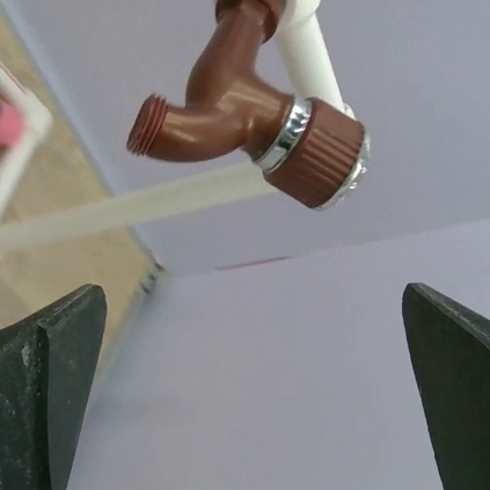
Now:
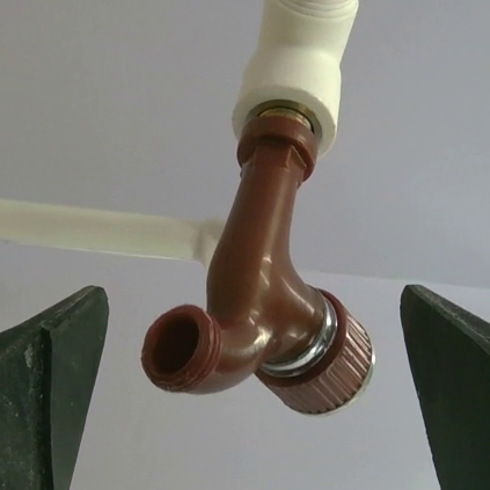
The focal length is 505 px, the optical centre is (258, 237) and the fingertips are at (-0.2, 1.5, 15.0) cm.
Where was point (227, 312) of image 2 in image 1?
[198, 106]
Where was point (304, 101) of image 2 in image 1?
out of view
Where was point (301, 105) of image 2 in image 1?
out of view
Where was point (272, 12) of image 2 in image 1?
out of view
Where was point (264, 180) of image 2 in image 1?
[230, 24]
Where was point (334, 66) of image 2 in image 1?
out of view
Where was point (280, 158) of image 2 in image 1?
[240, 6]
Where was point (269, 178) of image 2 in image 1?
[234, 22]
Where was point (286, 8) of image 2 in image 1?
out of view
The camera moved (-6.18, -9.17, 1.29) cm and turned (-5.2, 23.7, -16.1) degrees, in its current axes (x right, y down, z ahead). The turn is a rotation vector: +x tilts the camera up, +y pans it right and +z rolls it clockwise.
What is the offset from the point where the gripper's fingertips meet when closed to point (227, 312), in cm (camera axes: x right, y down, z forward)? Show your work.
Match in image 1: (198, 106)
Lens distortion: small
Without the rotation = (198, 106) rotated by (5.2, -23.7, 16.1) degrees = (14, -12)
Shift in y = -12 - 312 = -324 px
Pixels from centre = -12 - 237 = -249 px
Depth = (focal length * move down - pixels from centre * move ahead) / shift = (505 * (-9.17) - (-249) * 1.29) / (-324) = (-4630.85 - (-321.21)) / (-324) = -4309.64 / (-324) = 13.3 cm
Right of the camera = (x - centre x) * depth / focal length = (227 - 258) * 13.3 / 505 = -0.8 cm
Down from the camera = (y - centre y) * depth / focal length = (312 - 237) * 13.3 / 505 = 2.0 cm
From the fingertips = (right, down, depth) - fingertips = (-0.8, 2.0, 13.3) - (-0.2, 1.5, 15.0) = (-0.6, 0.5, -1.7) cm
Is that point where the fingertips would close? maybe
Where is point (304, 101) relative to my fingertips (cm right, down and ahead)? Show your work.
Match in image 1: out of view, so can't triangulate
Estimated depth: about 17.0 cm
Right of the camera = (x - centre x) * depth / focal length = (304 - 258) * 17.0 / 505 = 1.5 cm
Down from the camera = (y - centre y) * depth / focal length = (101 - 237) * 17.0 / 505 = -4.6 cm
From the fingertips = (right, down, depth) - fingertips = (1.5, -4.6, 17.0) - (-0.2, 1.5, 15.0) = (1.7, -6.1, 2.0) cm
Is that point where the fingertips would close? no
